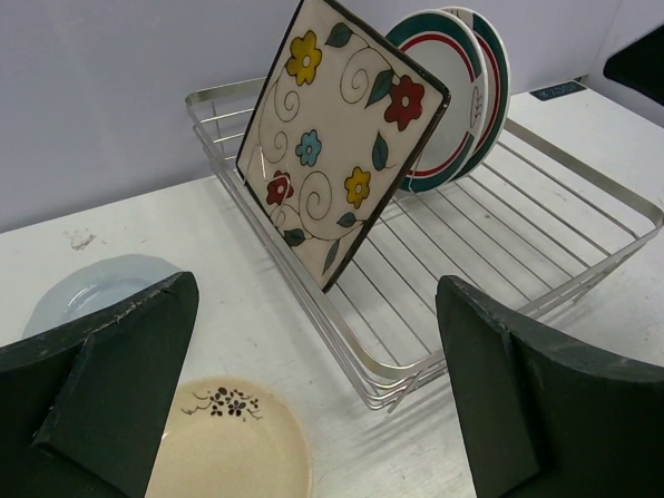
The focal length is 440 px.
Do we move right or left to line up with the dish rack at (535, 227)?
It's right for the dish rack at (535, 227).
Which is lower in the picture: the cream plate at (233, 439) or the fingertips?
In the picture, the cream plate at (233, 439) appears lower than the fingertips.
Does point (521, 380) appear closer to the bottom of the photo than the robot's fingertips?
Yes.
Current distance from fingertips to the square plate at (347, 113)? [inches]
10.3in, roughly.
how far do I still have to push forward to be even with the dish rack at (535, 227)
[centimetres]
25.4cm ahead.
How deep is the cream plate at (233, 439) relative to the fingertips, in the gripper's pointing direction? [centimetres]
I'd say 0.9cm.
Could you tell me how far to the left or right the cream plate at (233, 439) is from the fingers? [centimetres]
Roughly 7.0cm to the left.
